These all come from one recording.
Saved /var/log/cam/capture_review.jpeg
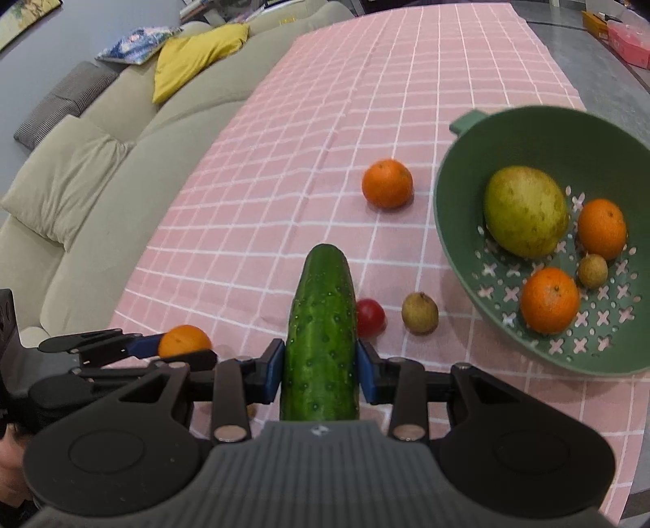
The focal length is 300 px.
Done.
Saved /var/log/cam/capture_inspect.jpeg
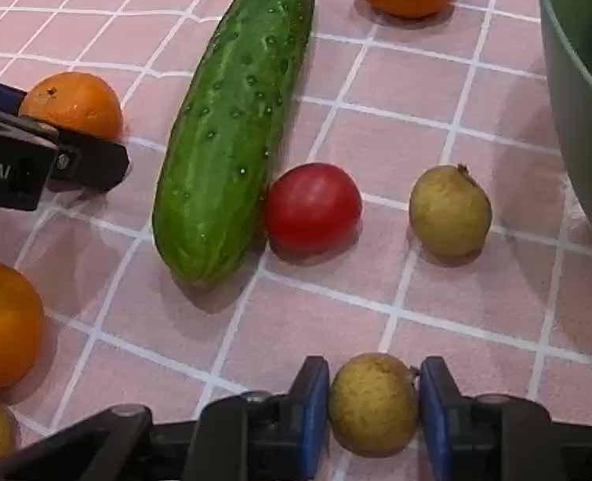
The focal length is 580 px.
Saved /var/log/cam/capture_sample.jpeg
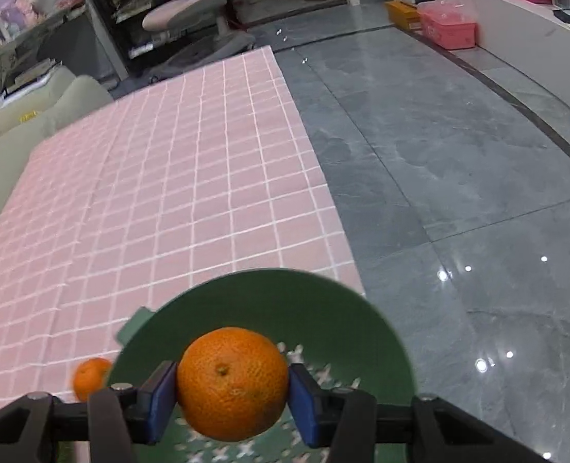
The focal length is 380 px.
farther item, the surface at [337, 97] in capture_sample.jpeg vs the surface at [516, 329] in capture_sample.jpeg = The surface at [337, 97] in capture_sample.jpeg
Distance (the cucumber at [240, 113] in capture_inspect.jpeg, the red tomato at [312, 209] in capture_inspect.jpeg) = 1.6 inches
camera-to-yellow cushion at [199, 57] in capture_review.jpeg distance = 37.1 inches
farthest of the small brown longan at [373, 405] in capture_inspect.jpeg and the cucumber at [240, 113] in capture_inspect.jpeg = The cucumber
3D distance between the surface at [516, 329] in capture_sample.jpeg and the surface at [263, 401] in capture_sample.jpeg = 29.2 inches
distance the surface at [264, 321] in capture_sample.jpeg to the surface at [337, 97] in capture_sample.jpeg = 52.5 inches
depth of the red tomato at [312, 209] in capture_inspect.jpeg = 7.1 inches
